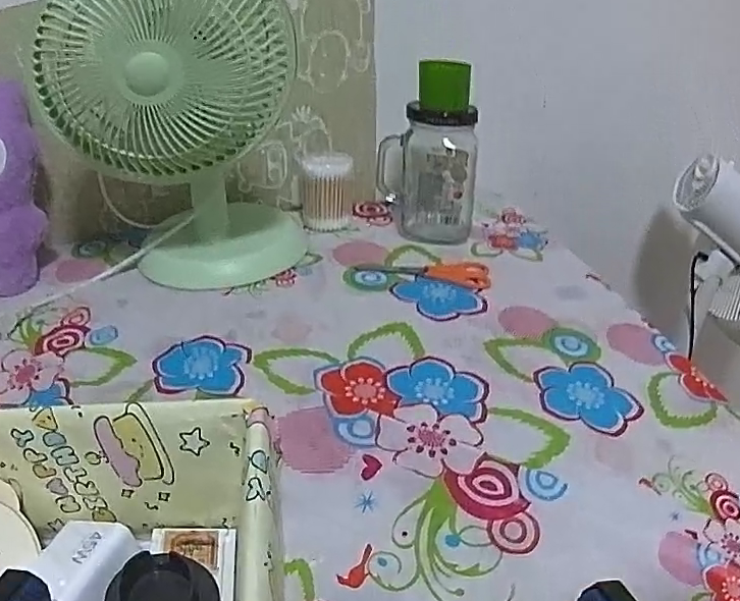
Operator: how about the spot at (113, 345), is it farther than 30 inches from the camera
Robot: Nope
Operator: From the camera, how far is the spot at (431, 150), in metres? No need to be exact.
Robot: 0.61 metres
